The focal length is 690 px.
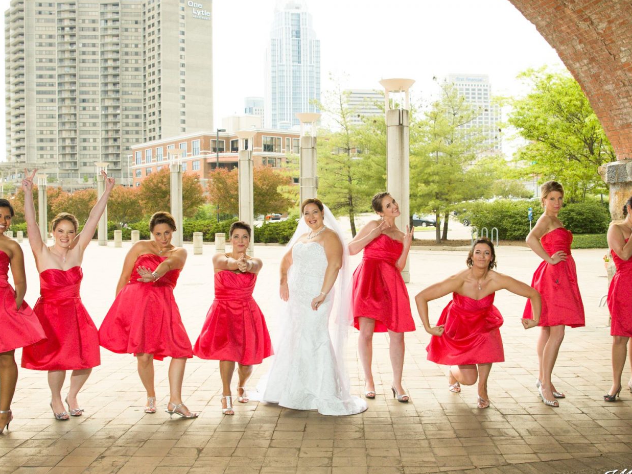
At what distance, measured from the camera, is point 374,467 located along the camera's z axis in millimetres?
4424

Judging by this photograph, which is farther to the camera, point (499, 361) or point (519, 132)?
point (519, 132)

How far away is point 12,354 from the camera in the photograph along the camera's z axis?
17.0 feet

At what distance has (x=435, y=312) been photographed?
1201 cm

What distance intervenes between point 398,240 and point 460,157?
30.5m

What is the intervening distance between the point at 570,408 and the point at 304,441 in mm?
2374

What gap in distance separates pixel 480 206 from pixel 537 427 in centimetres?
3147

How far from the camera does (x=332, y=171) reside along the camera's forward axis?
121 ft

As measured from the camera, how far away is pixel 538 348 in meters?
6.28

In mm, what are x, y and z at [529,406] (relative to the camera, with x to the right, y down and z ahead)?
(1812, 1441, 5913)

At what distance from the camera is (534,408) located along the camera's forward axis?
5851 mm

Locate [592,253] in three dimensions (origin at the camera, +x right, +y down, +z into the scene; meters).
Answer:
(10.80, 0.65, 27.22)

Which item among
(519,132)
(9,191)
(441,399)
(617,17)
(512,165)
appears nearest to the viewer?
(441,399)

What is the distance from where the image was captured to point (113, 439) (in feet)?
16.4

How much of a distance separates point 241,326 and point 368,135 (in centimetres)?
3078

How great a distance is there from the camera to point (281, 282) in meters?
6.03

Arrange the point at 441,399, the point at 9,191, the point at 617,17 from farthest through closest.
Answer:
the point at 9,191, the point at 617,17, the point at 441,399

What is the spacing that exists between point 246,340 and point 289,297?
54 cm

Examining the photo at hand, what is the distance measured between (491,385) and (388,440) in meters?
2.07

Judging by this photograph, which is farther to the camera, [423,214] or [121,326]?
[423,214]

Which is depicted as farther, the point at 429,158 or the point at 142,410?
the point at 429,158

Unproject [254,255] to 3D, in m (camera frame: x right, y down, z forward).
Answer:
(-2.54, 0.77, 28.63)

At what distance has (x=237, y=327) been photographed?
576 cm
